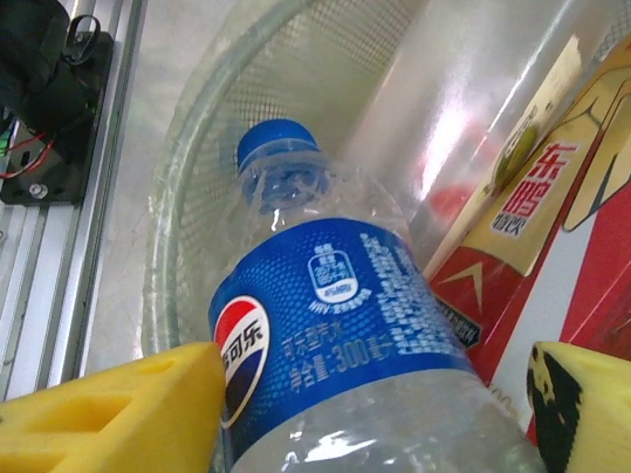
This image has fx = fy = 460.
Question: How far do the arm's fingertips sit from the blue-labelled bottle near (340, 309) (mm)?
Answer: 17 millimeters.

